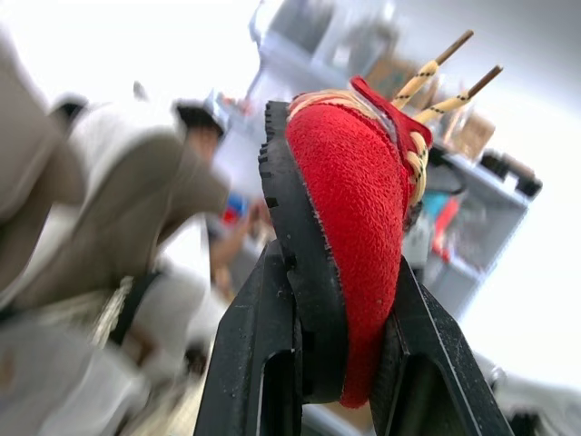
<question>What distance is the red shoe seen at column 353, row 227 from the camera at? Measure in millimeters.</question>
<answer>63mm</answer>
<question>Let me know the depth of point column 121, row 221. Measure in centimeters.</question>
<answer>23cm</answer>
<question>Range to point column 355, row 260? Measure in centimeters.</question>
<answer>6cm</answer>
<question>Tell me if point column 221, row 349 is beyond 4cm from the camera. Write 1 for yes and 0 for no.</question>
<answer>1</answer>
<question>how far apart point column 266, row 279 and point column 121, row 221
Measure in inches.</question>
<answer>8in</answer>
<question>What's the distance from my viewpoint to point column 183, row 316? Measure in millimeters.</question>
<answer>226mm</answer>
